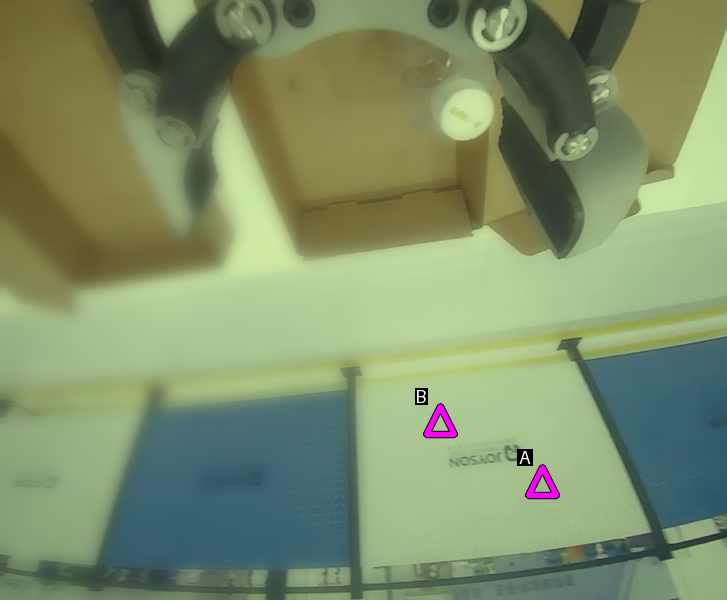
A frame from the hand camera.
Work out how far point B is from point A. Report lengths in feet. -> 2.0
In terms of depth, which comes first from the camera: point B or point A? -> point A
